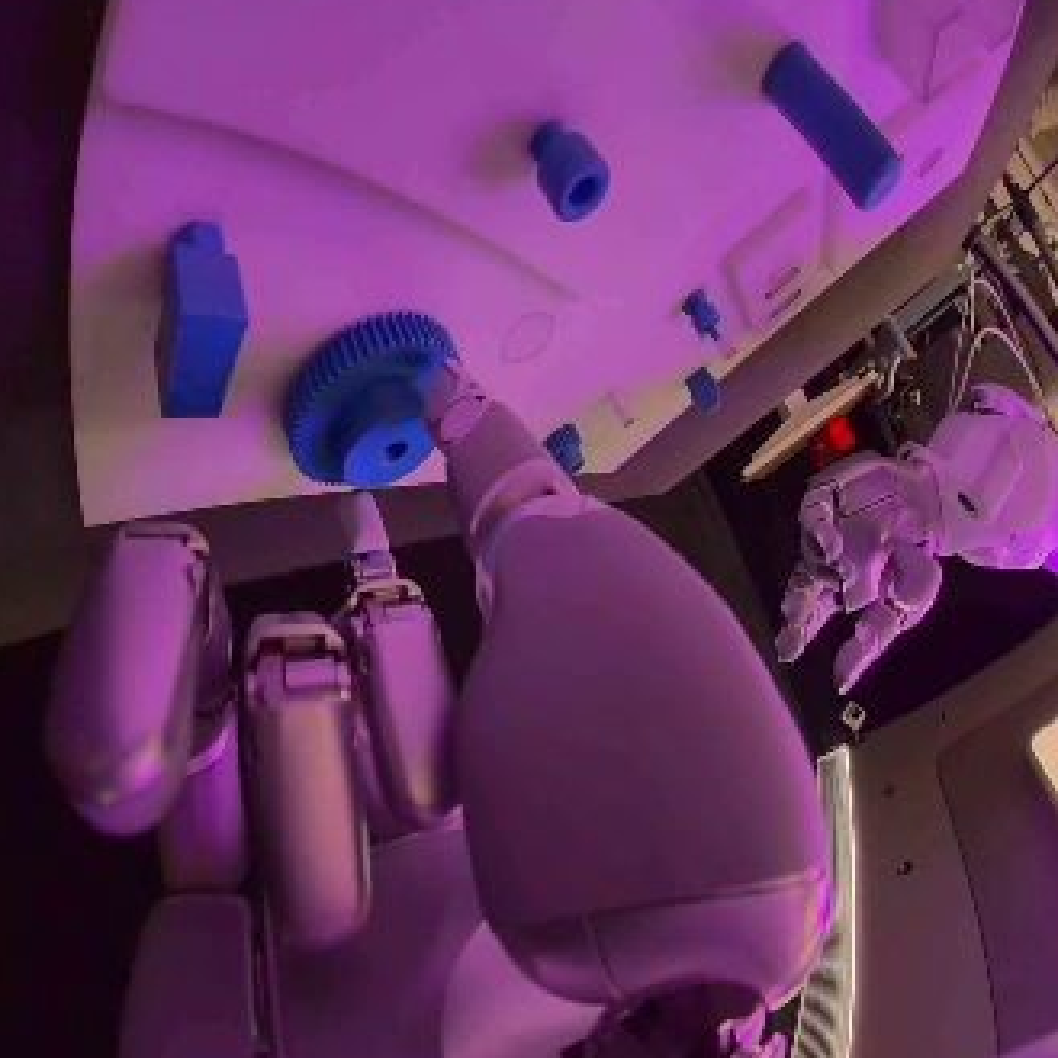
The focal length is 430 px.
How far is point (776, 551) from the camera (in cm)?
231.1
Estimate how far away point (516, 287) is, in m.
0.129
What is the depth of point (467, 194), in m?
0.078
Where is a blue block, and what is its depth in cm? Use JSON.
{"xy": [200, 319], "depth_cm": 5.8}
